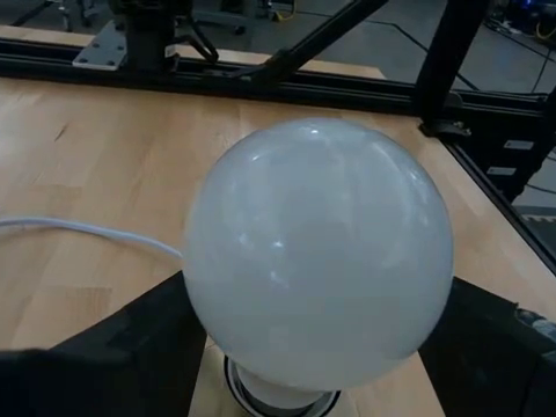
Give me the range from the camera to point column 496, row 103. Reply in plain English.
The range from the camera to point column 496, row 103 is 55.5 centimetres.
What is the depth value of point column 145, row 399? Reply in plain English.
Seen from the camera, point column 145, row 399 lies at a depth of 6.3 centimetres.
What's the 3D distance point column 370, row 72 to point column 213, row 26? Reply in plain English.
Going straight from point column 370, row 72 to point column 213, row 26 covers 297.6 centimetres.
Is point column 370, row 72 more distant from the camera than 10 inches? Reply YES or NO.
YES
